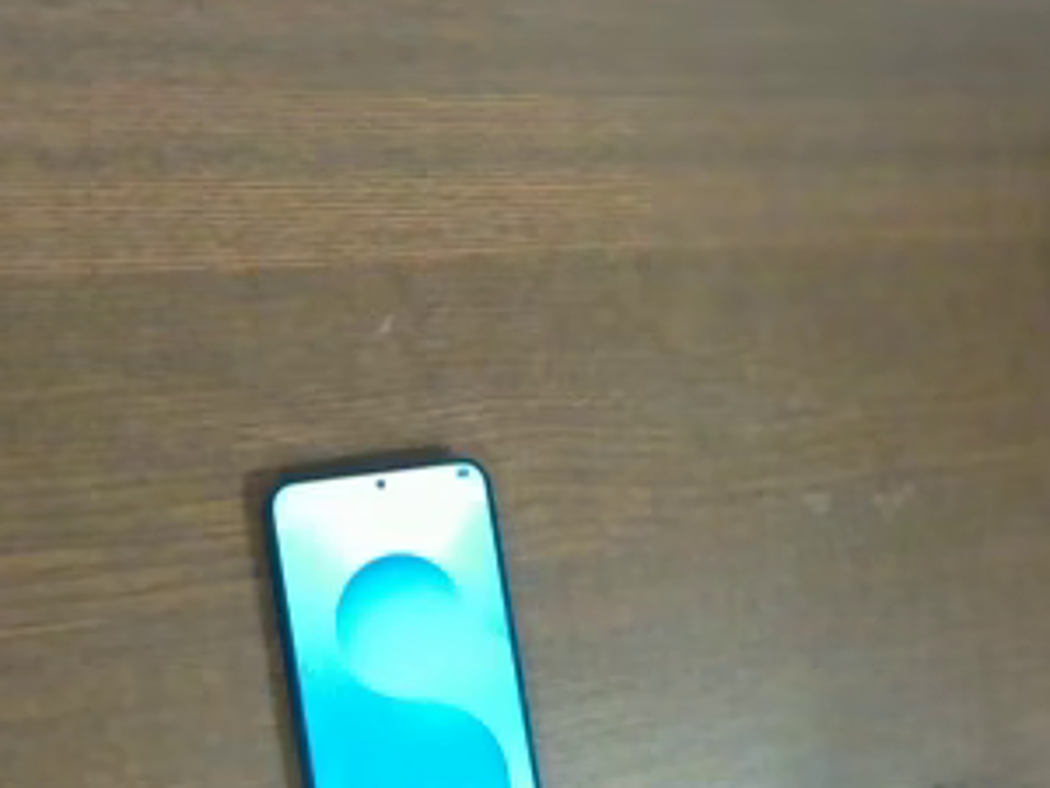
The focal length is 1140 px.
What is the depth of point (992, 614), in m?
0.464
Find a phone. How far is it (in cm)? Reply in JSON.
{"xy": [421, 782], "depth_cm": 35.8}
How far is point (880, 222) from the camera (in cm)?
47.0
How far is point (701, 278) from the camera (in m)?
0.434
